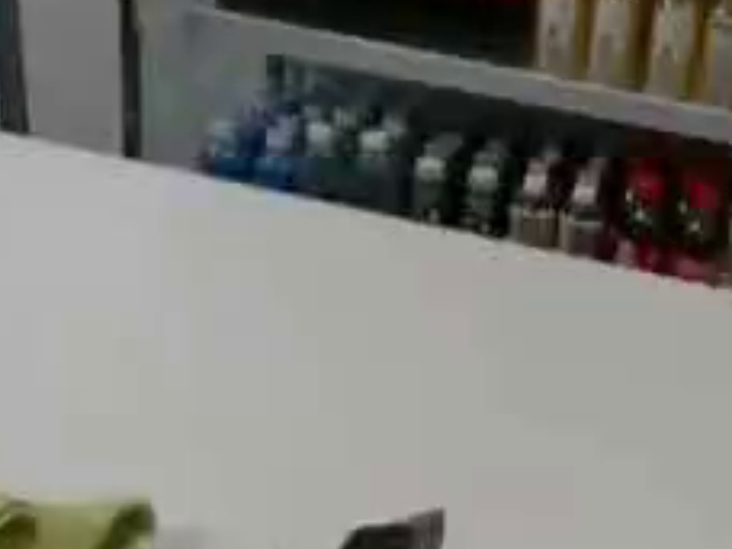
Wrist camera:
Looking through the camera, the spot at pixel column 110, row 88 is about 87.5 inches away.
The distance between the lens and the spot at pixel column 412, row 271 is 24.8 inches.
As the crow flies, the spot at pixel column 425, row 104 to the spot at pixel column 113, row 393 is 46.1 inches.
